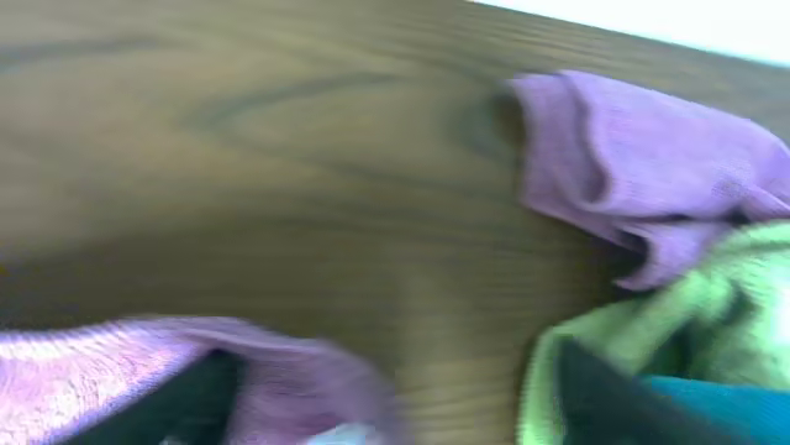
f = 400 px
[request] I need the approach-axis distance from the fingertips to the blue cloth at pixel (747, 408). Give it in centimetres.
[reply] 3.4 centimetres
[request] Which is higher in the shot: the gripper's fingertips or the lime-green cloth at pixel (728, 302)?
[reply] the lime-green cloth at pixel (728, 302)
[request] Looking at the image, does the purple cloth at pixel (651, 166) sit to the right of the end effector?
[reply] yes
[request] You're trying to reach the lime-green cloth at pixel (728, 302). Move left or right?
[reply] right
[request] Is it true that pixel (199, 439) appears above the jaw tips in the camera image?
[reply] no
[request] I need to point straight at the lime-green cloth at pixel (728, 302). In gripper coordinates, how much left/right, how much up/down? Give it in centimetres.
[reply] right 14.6 centimetres / down 3.2 centimetres
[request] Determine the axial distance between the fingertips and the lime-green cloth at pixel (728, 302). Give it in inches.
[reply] 2.8 inches
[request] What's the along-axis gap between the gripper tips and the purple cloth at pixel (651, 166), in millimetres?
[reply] 122 millimetres
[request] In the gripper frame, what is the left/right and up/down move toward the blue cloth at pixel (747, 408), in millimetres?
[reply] right 132 millimetres / down 53 millimetres
